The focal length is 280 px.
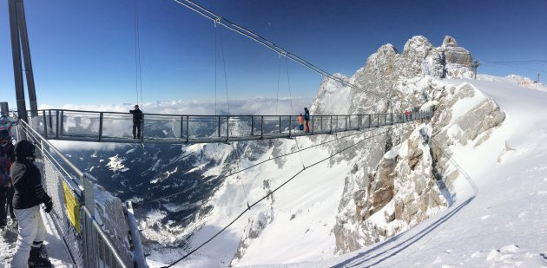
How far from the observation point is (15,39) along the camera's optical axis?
8508mm

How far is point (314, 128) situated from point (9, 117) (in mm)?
16700

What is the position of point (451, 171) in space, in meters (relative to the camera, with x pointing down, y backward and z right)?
(2.82, -21.34, 13.48)

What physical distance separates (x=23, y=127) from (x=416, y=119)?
34962 mm

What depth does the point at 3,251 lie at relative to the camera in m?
5.04

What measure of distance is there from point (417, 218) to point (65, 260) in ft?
84.9

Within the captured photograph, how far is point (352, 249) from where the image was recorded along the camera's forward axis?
42.9m

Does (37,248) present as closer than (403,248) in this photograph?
Yes

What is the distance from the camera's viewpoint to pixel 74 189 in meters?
3.77

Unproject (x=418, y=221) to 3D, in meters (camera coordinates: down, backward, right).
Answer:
(7.30, -23.52, 12.10)

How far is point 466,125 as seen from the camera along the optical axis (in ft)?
78.6

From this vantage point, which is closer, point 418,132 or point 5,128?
point 5,128

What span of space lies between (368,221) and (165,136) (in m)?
34.1

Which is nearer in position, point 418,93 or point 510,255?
point 510,255

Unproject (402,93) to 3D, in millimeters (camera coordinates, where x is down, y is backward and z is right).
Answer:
(-9102, -63031, 28760)

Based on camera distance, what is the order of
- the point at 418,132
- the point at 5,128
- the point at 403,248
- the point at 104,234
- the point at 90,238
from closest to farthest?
the point at 104,234 < the point at 90,238 < the point at 5,128 < the point at 403,248 < the point at 418,132

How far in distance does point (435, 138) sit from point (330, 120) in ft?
44.7

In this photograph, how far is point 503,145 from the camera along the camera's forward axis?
1831cm

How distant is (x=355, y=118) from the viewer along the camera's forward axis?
99.5ft

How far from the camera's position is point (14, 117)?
8523mm

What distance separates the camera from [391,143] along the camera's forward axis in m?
57.7

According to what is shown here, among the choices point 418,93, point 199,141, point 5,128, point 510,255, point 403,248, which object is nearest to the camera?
point 510,255

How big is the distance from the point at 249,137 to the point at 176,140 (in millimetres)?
3793
